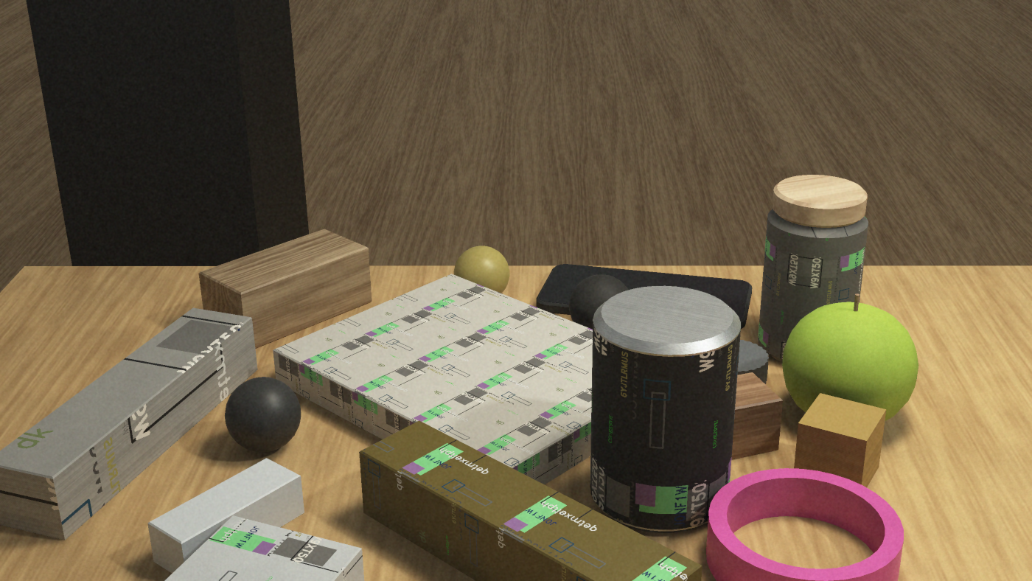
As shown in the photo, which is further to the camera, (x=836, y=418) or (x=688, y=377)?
(x=836, y=418)

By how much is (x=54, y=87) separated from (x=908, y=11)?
3.70 meters

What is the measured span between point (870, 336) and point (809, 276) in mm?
81

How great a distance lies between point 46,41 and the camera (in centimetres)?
183.8

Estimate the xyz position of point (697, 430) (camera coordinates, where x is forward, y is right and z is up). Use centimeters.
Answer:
(62.7, 9.0, -6.9)

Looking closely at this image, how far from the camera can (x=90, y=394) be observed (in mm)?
714

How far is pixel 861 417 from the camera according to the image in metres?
0.69

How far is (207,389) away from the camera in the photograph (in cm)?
76.4

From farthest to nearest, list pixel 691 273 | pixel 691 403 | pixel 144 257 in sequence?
pixel 144 257 → pixel 691 273 → pixel 691 403

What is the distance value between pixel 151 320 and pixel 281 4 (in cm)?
135.4

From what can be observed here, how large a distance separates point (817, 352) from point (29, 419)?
0.47 meters

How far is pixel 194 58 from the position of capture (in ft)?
6.05

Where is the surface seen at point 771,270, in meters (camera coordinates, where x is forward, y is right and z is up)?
(0.799, 0.161, 0.013)

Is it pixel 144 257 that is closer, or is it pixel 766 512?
pixel 766 512

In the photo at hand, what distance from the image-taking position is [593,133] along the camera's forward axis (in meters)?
3.49

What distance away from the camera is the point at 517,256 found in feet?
8.92

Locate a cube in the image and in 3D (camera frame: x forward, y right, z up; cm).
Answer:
(840,439), at (67.1, 17.2, -7.9)

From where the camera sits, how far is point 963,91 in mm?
3808
